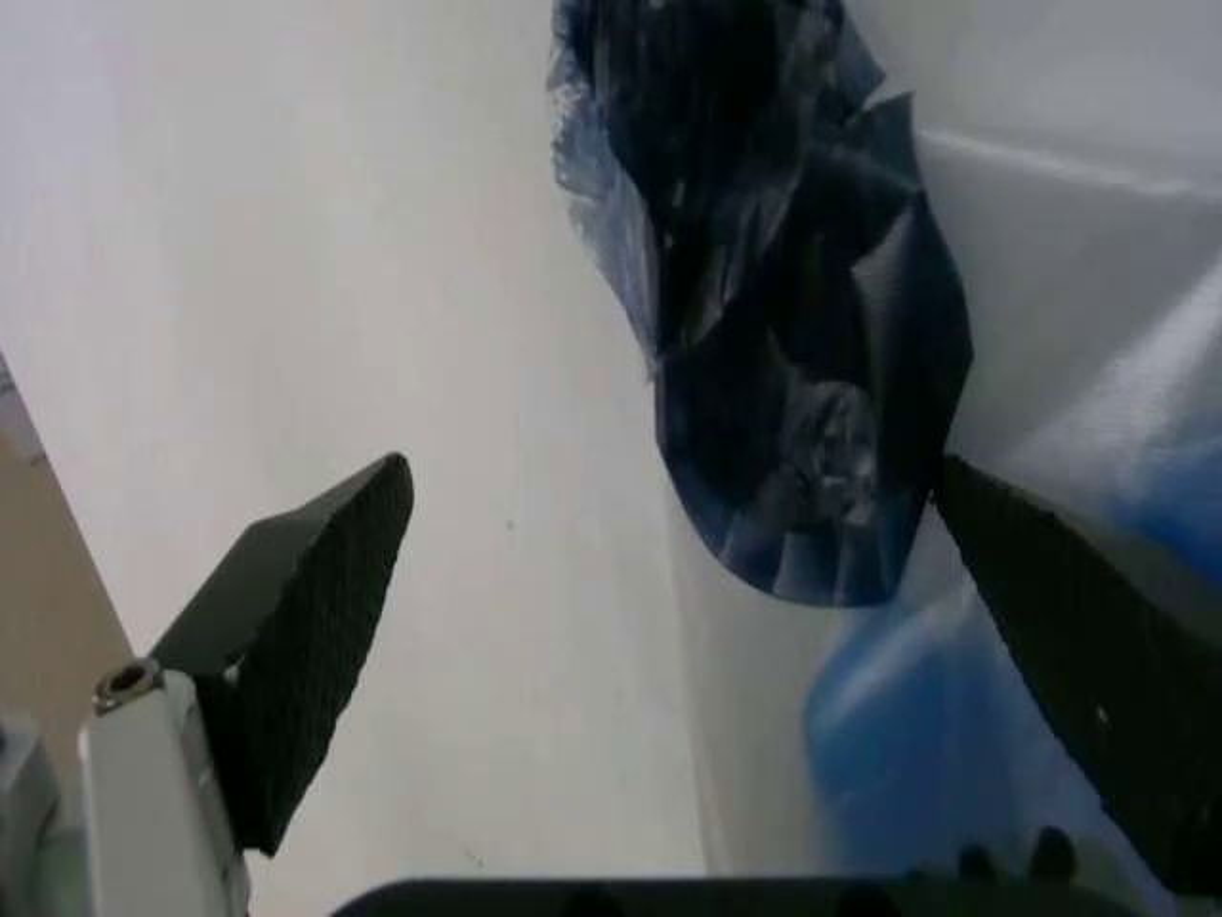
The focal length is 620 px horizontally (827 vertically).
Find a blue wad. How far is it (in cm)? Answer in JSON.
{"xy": [749, 205], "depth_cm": 10.4}
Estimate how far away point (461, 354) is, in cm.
21.4
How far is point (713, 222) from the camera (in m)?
0.11
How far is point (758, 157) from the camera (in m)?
0.10
